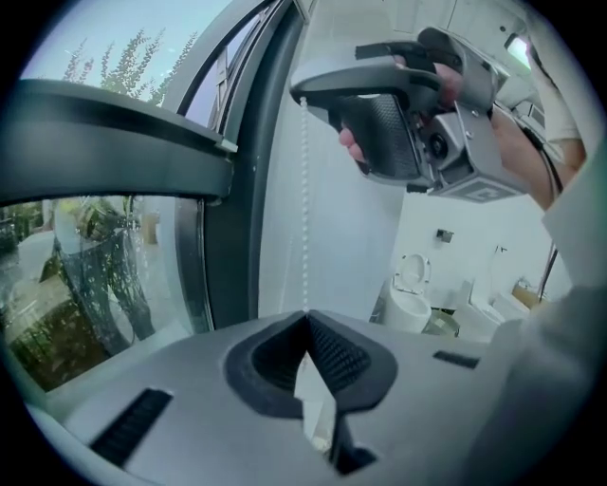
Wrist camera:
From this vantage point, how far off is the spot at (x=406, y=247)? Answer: 1378 mm
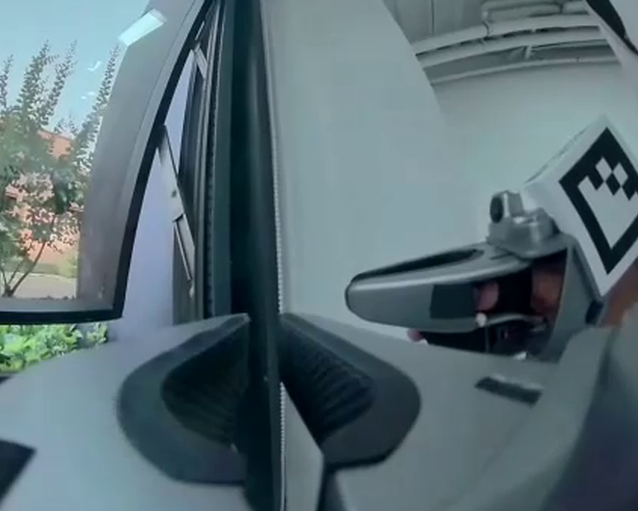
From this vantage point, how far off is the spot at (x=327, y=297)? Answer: 276 mm
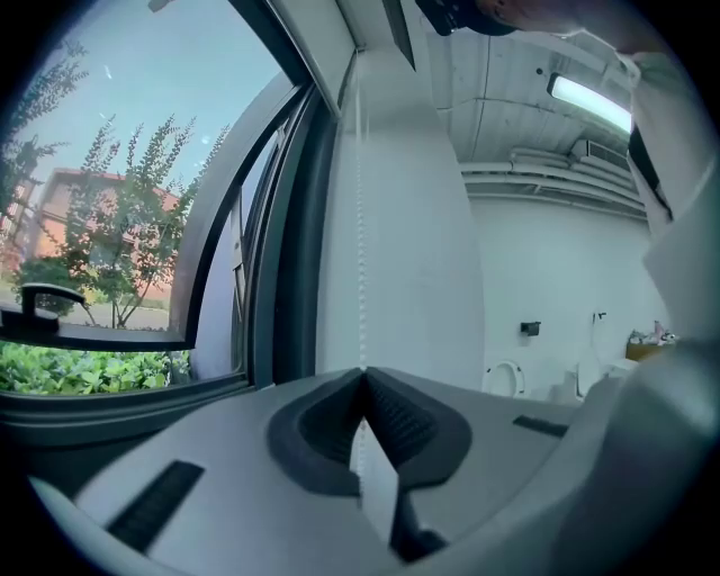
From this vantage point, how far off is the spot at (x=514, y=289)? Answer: 1408 mm
